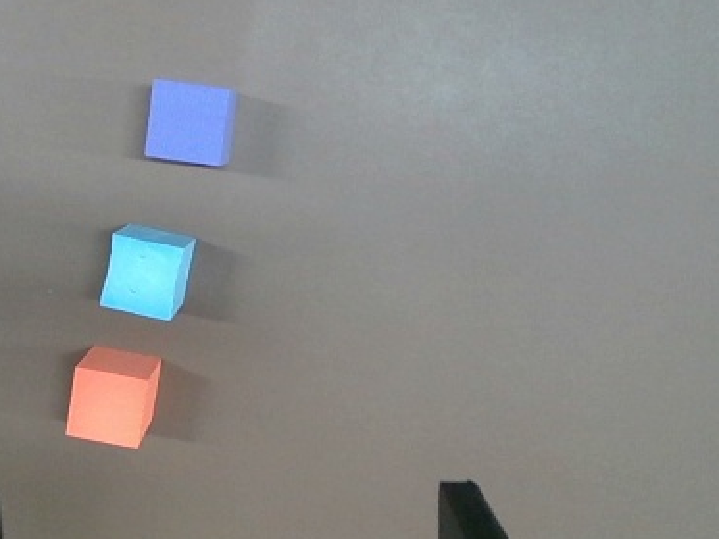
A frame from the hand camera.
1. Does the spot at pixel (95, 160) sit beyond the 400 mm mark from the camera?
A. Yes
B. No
A
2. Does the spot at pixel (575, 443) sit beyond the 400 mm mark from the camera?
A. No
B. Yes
B
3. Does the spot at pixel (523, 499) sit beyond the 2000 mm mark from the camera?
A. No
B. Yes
A
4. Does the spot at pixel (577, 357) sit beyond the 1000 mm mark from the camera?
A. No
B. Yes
A
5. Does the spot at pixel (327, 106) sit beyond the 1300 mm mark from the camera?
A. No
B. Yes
A
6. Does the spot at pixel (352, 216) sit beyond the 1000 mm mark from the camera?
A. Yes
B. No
B
